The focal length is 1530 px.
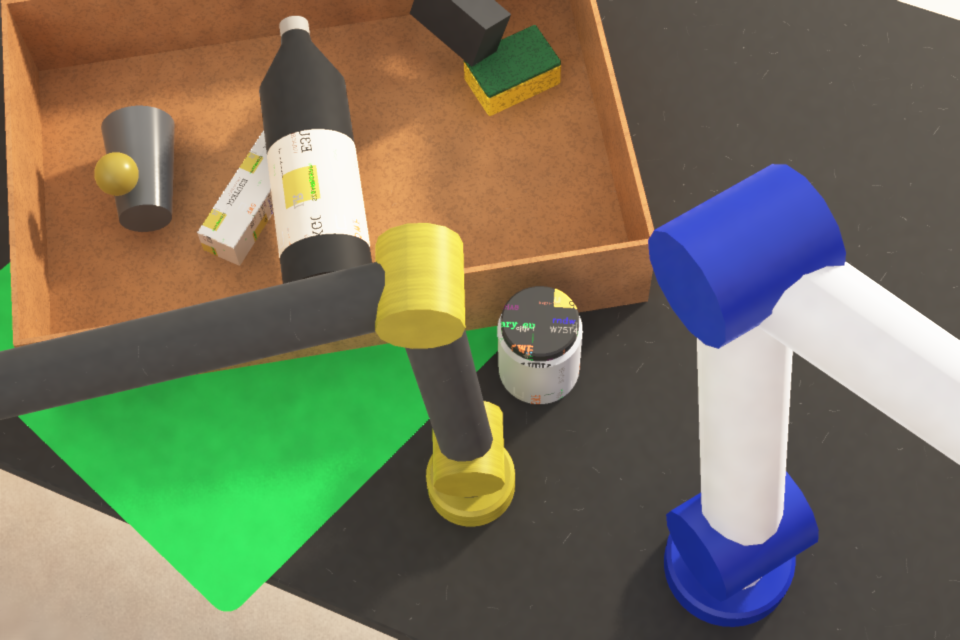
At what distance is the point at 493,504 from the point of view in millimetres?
1410

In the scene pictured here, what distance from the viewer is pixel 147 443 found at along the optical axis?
148.3 cm

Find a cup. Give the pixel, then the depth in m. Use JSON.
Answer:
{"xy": [151, 160], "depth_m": 1.547}

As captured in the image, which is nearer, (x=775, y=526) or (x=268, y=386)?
(x=775, y=526)

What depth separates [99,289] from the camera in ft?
5.106

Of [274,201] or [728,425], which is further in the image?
[274,201]

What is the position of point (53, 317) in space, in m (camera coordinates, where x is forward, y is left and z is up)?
(1.543, 0.429, 0.003)

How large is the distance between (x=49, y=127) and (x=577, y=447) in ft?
2.196

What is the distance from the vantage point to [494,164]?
1611 mm

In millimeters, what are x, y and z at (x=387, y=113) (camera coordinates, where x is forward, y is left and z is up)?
(1643, 99, 221)

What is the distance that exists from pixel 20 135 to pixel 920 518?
0.955 meters

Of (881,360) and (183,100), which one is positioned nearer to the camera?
(881,360)

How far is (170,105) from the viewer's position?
165.5 cm

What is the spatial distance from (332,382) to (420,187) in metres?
0.236

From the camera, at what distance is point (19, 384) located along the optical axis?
1.088 m

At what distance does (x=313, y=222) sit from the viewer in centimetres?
144.9

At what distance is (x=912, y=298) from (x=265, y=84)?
2.235ft

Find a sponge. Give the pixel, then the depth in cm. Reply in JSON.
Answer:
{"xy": [514, 71], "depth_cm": 161.5}

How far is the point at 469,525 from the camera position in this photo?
143.1 cm
